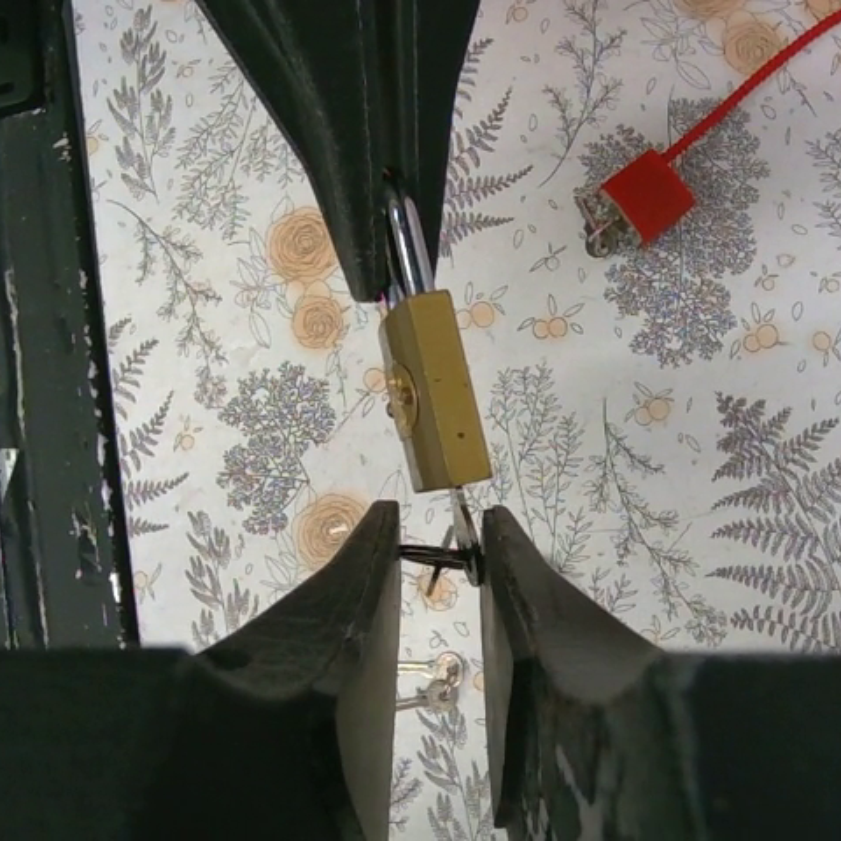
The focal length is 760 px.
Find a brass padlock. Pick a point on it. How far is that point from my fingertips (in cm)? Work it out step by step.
Where the fingertips would meet: pixel (442, 522), depth ≈ 14.9 cm
Brass padlock: pixel (431, 395), depth ≈ 11.8 cm
Ahead = object depth - fingertip depth = 11.8 - 14.9 = -3.1 cm
Right of the fingertips ≈ -0.2 cm
Down from the fingertips ≈ -2.4 cm
Distance = sqrt(ahead^2 + right^2 + down^2) = sqrt((-3.1)^2 + (-0.2)^2 + (-2.4)^2) = 3.9 cm
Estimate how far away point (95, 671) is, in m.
0.033
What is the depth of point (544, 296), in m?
0.366
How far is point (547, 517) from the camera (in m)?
0.355
